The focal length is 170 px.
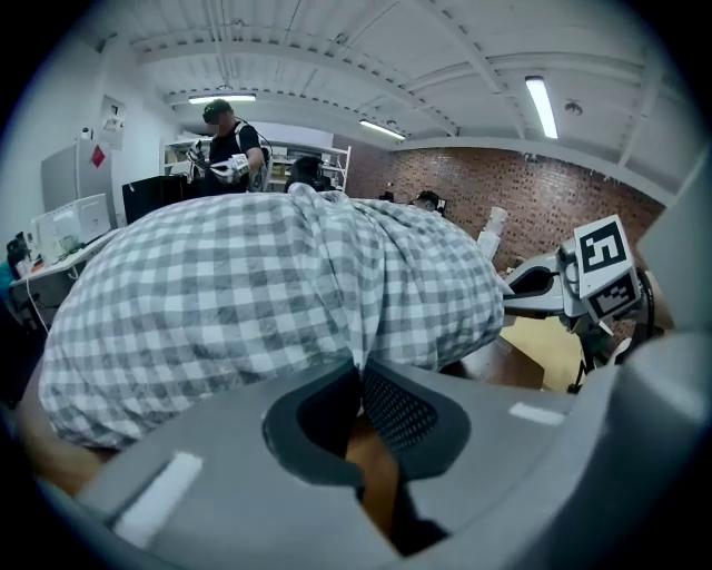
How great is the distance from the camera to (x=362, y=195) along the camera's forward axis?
4914mm
